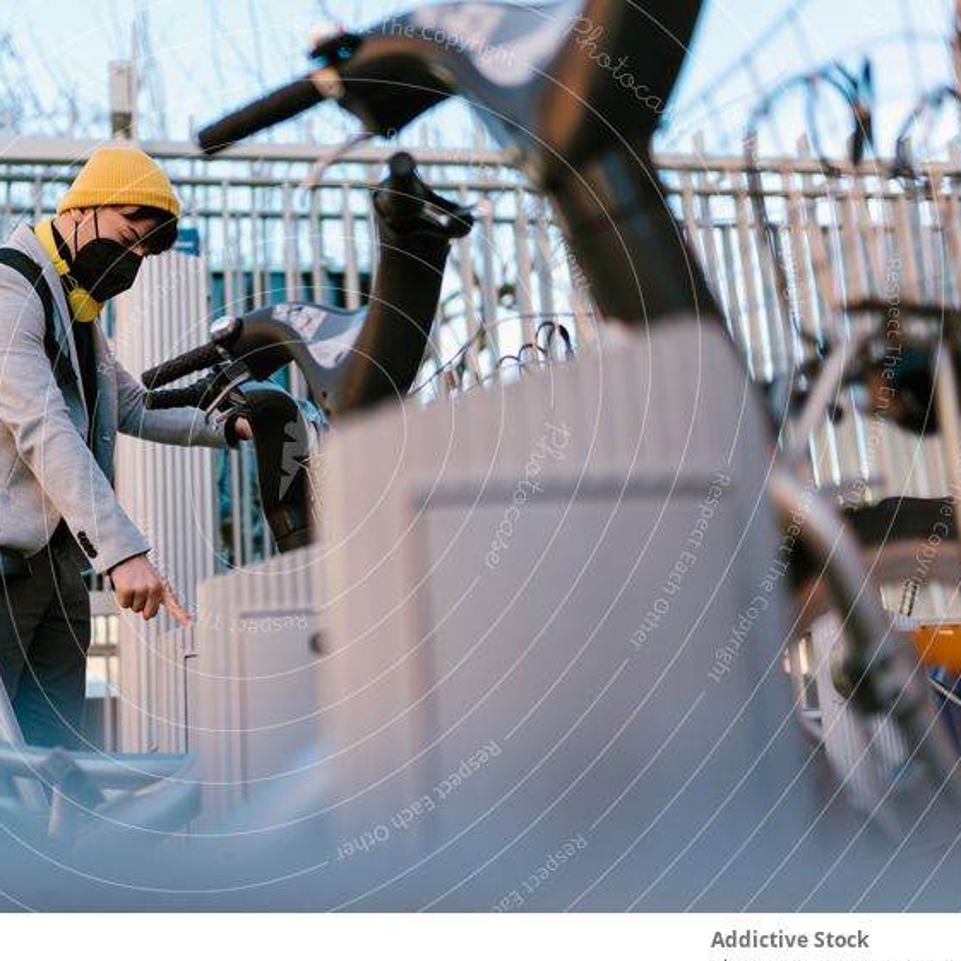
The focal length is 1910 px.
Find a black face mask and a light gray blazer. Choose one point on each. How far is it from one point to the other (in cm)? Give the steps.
Black face mask: at (103, 266), depth: about 282.8 cm
Light gray blazer: at (29, 427), depth: about 272.1 cm
Gap across the image: about 26.0 cm
Depth gap = 282.8 - 272.1 = 10.7 cm
Distance = sqrt(gap across the image^2 + depth gap^2) = sqrt(26.0^2 + 10.7^2) = 28.1 cm
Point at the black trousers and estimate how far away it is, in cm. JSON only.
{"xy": [43, 643], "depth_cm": 299.4}
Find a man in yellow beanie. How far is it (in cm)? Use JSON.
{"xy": [52, 435], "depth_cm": 271.1}
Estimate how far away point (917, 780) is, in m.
2.260
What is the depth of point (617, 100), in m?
2.192
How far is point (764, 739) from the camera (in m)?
2.152
